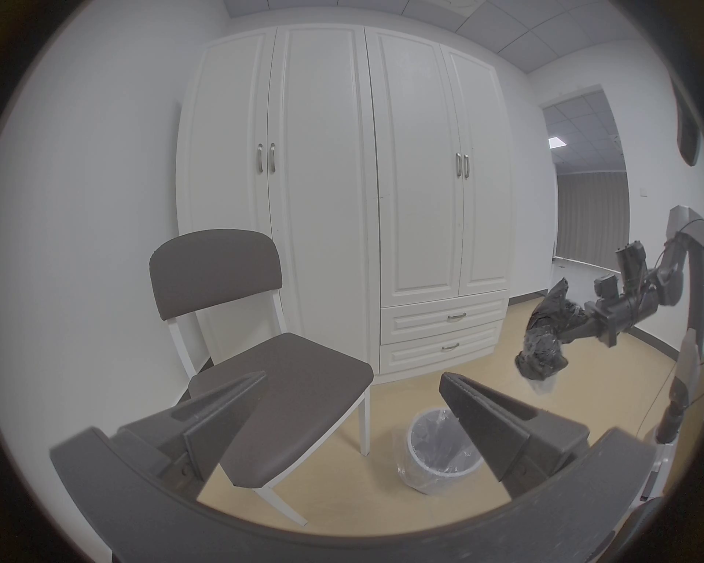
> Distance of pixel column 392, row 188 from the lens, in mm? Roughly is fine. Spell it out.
Six hundred seventy-one millimetres
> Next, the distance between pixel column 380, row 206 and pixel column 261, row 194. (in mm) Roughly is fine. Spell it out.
Four hundred thirty-seven millimetres
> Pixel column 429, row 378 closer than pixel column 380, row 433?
No
